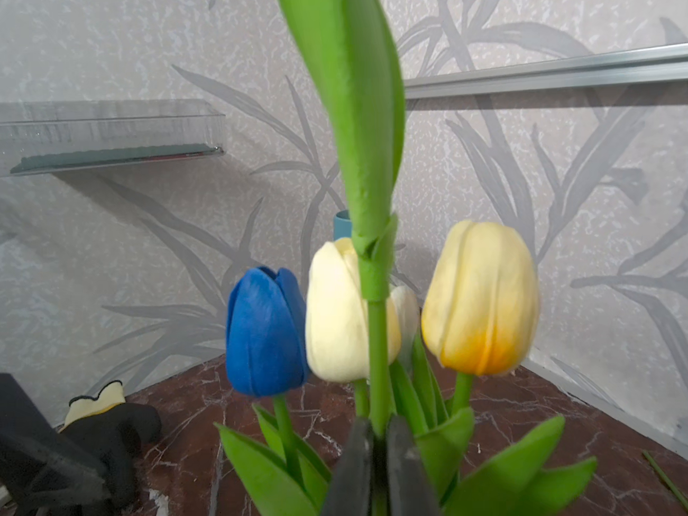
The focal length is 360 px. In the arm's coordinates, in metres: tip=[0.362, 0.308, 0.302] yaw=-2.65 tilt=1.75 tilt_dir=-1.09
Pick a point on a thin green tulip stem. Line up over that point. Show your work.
Thin green tulip stem: at (283, 418)
Spot straight below the gripper: (378, 431)
Offset right in the picture ≈ -0.041 m
Offset up in the picture ≈ 0.041 m
Picture right, in the arm's axes = (cos(yaw), sin(yaw)) = (cos(-2.65), sin(-2.65)) = (-0.882, -0.472)
Picture up, in the arm's axes = (-sin(yaw), cos(yaw)) = (0.472, -0.882)
Move = offset right × picture right + offset up × picture up = -0.041 × (-0.882, -0.472) + 0.041 × (0.472, -0.882) = (0.056, -0.017) m
New position = tip + move = (0.362, 0.308) + (0.056, -0.017) = (0.418, 0.291) m
Distance to move = √(0.056² + (-0.017)²) = 0.059 m
Lined up to begin with (within 0.02 m)? 0.059 ≥ 0.02, so no
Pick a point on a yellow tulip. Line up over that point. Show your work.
Yellow tulip: at (480, 306)
Spot straight below the gripper: (378, 431)
Offset right in the picture ≈ 0.030 m
Offset up in the picture ≈ 0.014 m
Picture right, in the arm's axes = (cos(yaw), sin(yaw)) = (cos(-2.65), sin(-2.65)) = (-0.882, -0.472)
Picture up, in the arm's axes = (-sin(yaw), cos(yaw)) = (0.472, -0.882)
Move = offset right × picture right + offset up × picture up = 0.030 × (-0.882, -0.472) + 0.014 × (0.472, -0.882) = (-0.020, -0.027) m
New position = tip + move = (0.362, 0.308) + (-0.020, -0.027) = (0.342, 0.281) m
Distance to move = √((-0.020)² + (-0.027)²) = 0.034 m
Lined up to begin with (within 0.02 m)? 0.034 ≥ 0.02, so no
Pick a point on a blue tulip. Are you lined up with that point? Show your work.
Blue tulip: at (266, 320)
Spot straight below the gripper: (378, 431)
Offset right in the picture ≈ -0.039 m
Offset up in the picture ≈ 0.033 m
Picture right, in the arm's axes = (cos(yaw), sin(yaw)) = (cos(-2.65), sin(-2.65)) = (-0.882, -0.472)
Picture up, in the arm's axes = (-sin(yaw), cos(yaw)) = (0.472, -0.882)
Move = offset right × picture right + offset up × picture up = -0.039 × (-0.882, -0.472) + 0.033 × (0.472, -0.882) = (0.050, -0.011) m
New position = tip + move = (0.362, 0.308) + (0.050, -0.011) = (0.412, 0.297) m
Distance to move = √(0.050² + (-0.011)²) = 0.051 m
Lined up (within 0.02 m)? 0.051 ≥ 0.02, so no
